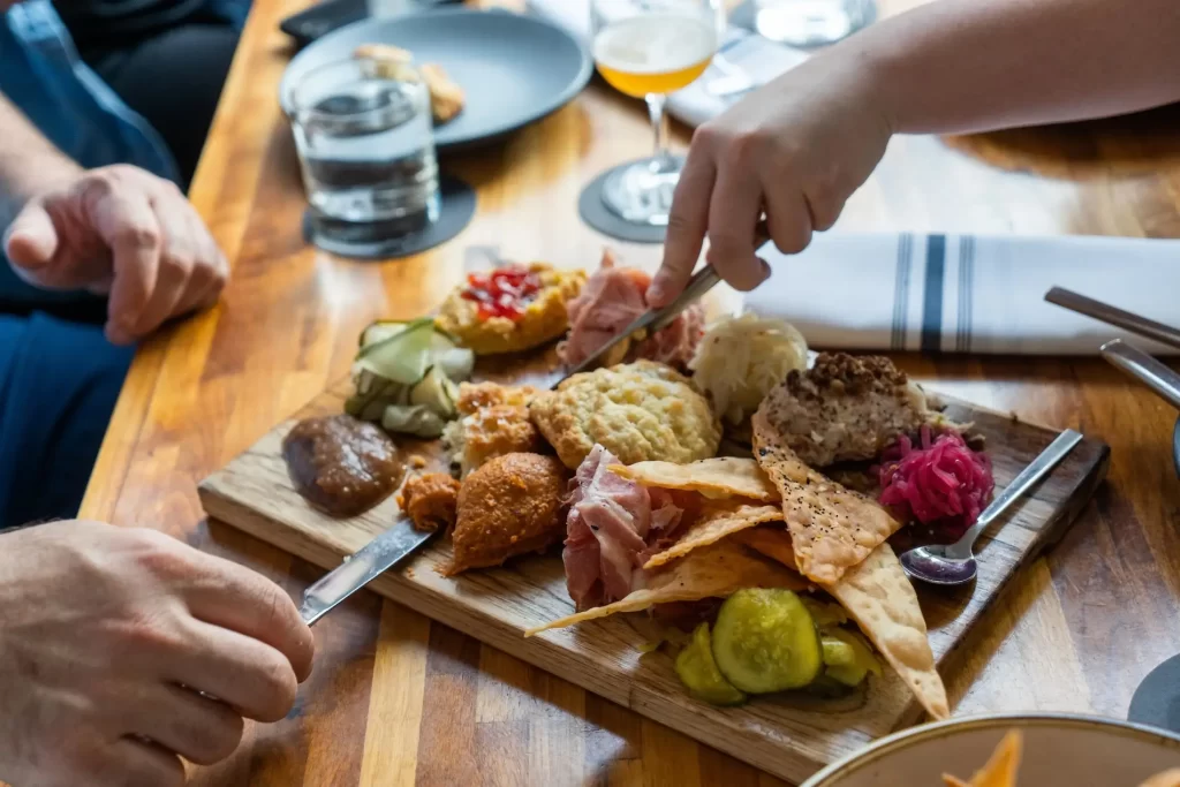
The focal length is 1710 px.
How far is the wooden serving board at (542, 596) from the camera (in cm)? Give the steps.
Opposite edges: (198, 494), (1074, 517)
True size ≈ 34.5 cm
Size in the image = √((1074 - 198)² + (517 - 494)²) = 876 px
Depth = focal length × true size / size in the image = 1710 × 34.5 / 876 = 67.3 cm
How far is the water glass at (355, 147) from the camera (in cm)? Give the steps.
Opposite edges: (361, 58), (361, 239)
True size ≈ 9.6 cm
Size in the image = 239 - 58 = 181 px
Depth = focal length × true size / size in the image = 1710 × 9.6 / 181 = 90.7 cm
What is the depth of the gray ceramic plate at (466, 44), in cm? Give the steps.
Opposite edges: (280, 105), (591, 57)
True size ≈ 19.2 cm
Size in the image = √((591 - 280)² + (105 - 57)²) = 315 px
Depth = focal length × true size / size in the image = 1710 × 19.2 / 315 = 104.2 cm
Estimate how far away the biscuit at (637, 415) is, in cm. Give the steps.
Opposite edges: (532, 418), (711, 409)
True size ≈ 7.5 cm
Size in the image = √((711 - 532)² + (418 - 409)²) = 179 px
Depth = focal length × true size / size in the image = 1710 × 7.5 / 179 = 71.6 cm
